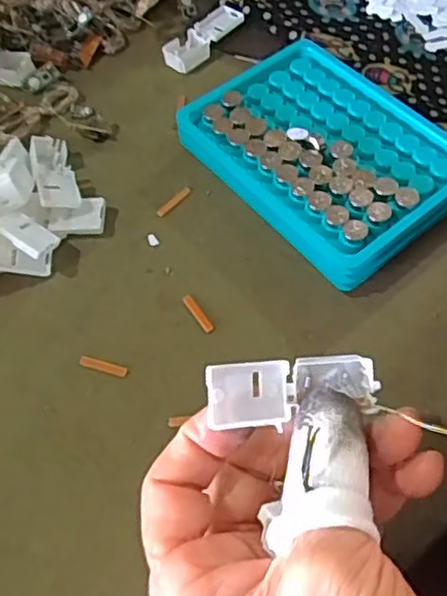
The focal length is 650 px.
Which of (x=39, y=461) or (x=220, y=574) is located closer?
(x=220, y=574)

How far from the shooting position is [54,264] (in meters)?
0.323

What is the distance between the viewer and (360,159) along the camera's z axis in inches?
12.53

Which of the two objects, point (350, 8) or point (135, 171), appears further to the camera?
point (350, 8)

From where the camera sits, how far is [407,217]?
0.973 ft

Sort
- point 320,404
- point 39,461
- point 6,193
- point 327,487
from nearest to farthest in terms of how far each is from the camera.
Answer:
1. point 327,487
2. point 320,404
3. point 39,461
4. point 6,193

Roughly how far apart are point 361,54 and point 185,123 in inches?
4.88

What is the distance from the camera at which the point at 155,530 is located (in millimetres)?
200

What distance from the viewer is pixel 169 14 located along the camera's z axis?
1.372ft

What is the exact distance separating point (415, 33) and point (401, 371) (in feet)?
0.739

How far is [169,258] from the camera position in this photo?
322 millimetres

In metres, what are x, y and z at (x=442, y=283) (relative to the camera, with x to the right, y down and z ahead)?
(0.103, -0.007, 0.302)

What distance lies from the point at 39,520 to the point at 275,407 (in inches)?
4.40

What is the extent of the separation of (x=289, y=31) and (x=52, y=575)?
1.027ft

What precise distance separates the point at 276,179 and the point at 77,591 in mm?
191

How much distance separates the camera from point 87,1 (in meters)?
0.406

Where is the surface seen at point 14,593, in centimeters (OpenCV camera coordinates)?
(-7.4, 10.5, 25.1)

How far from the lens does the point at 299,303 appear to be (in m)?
0.304

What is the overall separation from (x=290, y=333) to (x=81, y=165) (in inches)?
6.07

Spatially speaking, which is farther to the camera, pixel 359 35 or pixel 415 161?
pixel 359 35

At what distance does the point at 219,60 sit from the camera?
15.53 inches

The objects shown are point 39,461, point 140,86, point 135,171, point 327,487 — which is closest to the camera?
point 327,487

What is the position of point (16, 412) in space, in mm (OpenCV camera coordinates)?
(-87, 48, 288)
